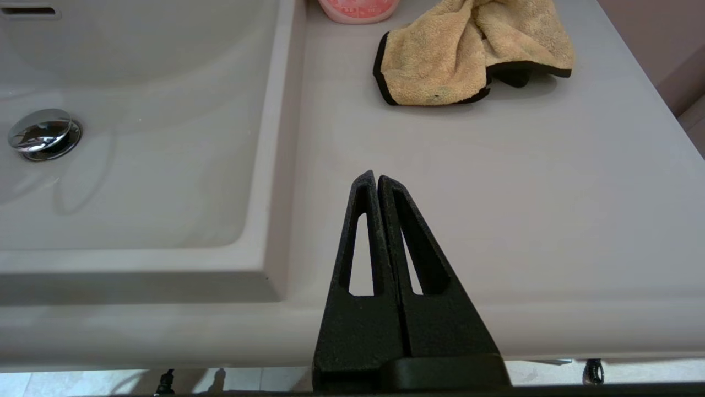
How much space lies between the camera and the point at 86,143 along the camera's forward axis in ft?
1.29

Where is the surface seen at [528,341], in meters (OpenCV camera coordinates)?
(0.111, 0.090, 0.224)

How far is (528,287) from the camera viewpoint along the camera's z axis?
24.0 cm

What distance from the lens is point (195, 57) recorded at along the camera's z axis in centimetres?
40.8

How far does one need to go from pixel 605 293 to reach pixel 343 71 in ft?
0.96

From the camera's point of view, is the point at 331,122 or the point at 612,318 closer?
the point at 612,318

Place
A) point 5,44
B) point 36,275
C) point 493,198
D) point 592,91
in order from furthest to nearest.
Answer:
point 5,44 → point 592,91 → point 493,198 → point 36,275

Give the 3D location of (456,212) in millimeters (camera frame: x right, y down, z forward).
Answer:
(79, 9, 273)

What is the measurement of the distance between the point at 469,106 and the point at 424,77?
51 mm

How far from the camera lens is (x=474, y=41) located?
32.2 cm

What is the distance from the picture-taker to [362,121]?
326mm

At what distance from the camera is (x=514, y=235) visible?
0.26 metres

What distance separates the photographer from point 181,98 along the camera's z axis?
40.8cm

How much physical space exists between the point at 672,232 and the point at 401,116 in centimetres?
22.7

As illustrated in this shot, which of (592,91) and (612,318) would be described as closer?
(612,318)

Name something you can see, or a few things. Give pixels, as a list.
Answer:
- pink soap bottle (357, 7)

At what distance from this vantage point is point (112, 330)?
22.5cm

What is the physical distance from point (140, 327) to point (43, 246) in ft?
0.57
